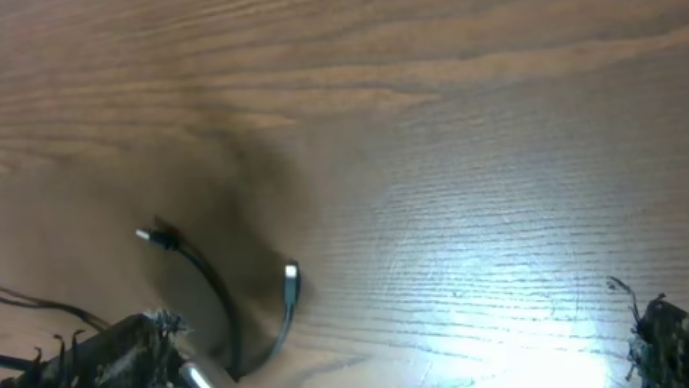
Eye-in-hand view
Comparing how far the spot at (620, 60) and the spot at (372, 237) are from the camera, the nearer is the spot at (620, 60).
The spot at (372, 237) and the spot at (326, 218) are 37 millimeters apart.
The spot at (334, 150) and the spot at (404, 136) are 52 millimeters apart.
